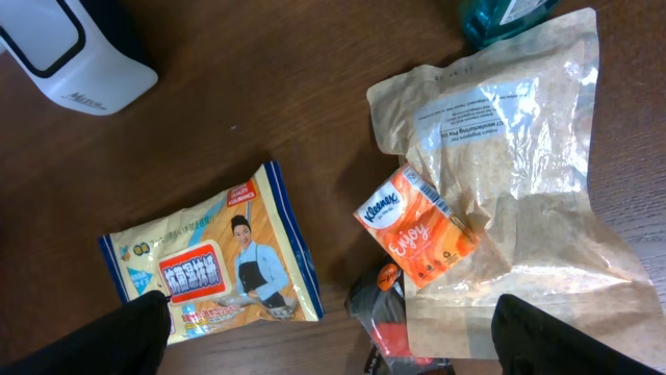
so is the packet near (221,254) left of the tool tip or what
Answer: Yes
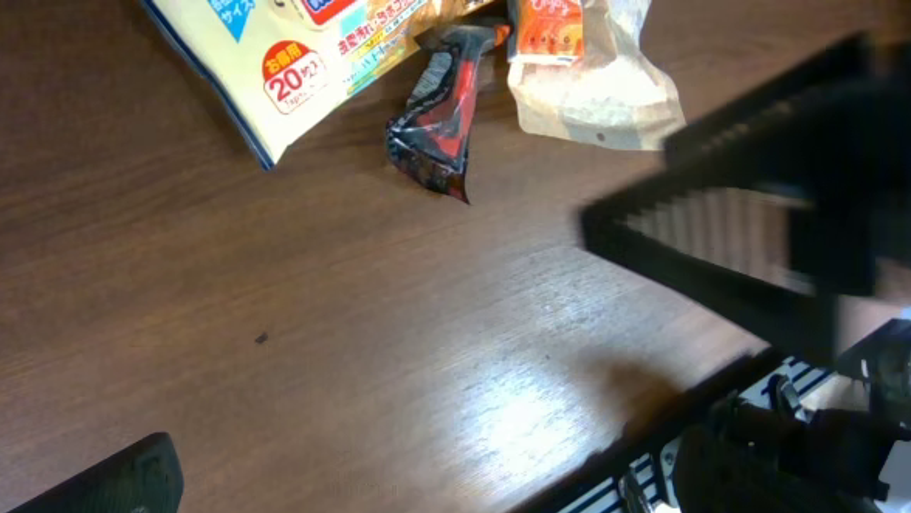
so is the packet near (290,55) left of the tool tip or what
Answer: Yes
